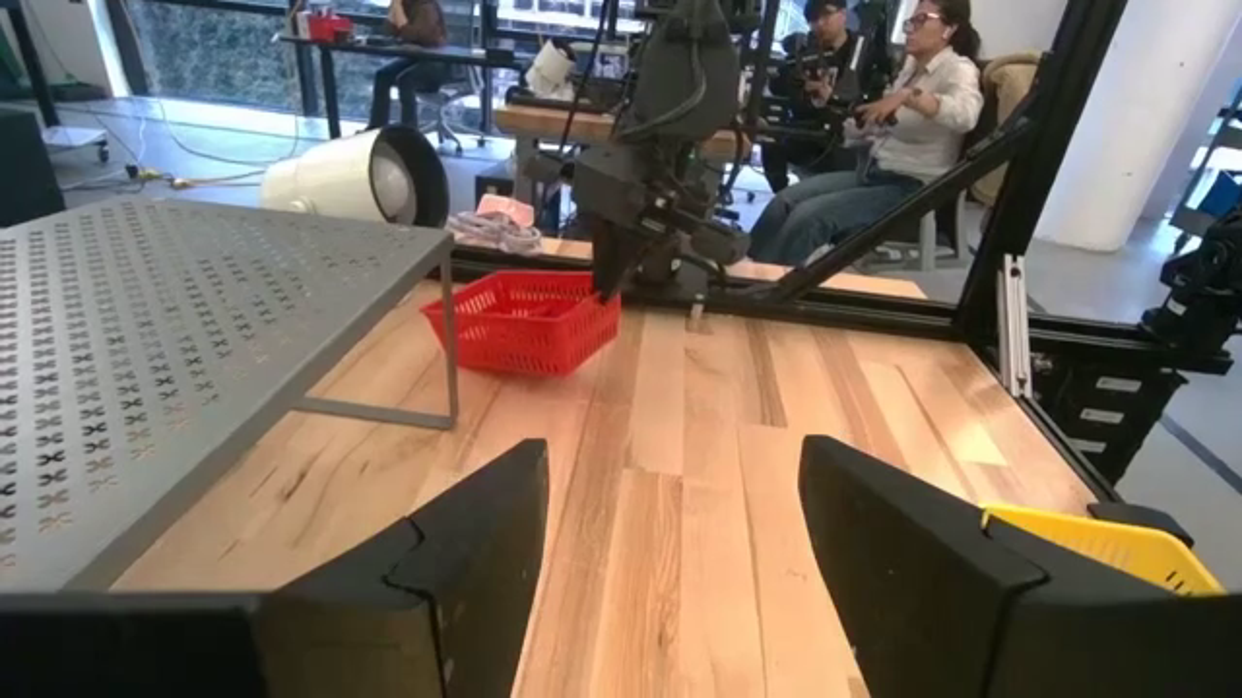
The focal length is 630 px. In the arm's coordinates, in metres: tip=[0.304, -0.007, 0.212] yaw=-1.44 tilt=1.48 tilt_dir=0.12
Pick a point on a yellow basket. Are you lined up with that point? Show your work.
Yellow basket: at (1136, 549)
Spot straight below the gripper: below the picture
Offset right in the picture ≈ 0.300 m
Offset up in the picture ≈ 0.187 m
Picture right, in the arm's axes = (cos(yaw), sin(yaw)) = (cos(-1.44), sin(-1.44)) = (0.130, -0.991)
Picture up, in the arm's axes = (-sin(yaw), cos(yaw)) = (0.991, 0.130)
Move = offset right × picture right + offset up × picture up = 0.300 × (0.130, -0.991) + 0.187 × (0.991, 0.130) = (0.224, -0.273) m
New position = tip + move = (0.304, -0.007) + (0.224, -0.273) = (0.528, -0.280) m
Distance to move = √(0.224² + (-0.273)²) = 0.353 m
Lined up (within 0.02 m)? 0.353 ≥ 0.02, so no
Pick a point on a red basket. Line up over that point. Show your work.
Red basket: at (546, 328)
Spot straight below the gripper: below the picture
Offset right in the picture ≈ -0.061 m
Offset up in the picture ≈ 0.362 m
Picture right, in the arm's axes = (cos(yaw), sin(yaw)) = (cos(-1.44), sin(-1.44)) = (0.130, -0.991)
Picture up, in the arm's axes = (-sin(yaw), cos(yaw)) = (0.991, 0.130)
Move = offset right × picture right + offset up × picture up = -0.061 × (0.130, -0.991) + 0.362 × (0.991, 0.130) = (0.351, 0.108) m
New position = tip + move = (0.304, -0.007) + (0.351, 0.108) = (0.655, 0.101) m
Distance to move = √(0.351² + 0.108²) = 0.367 m
Lined up already (within 0.02 m)? 0.367 ≥ 0.02, so no
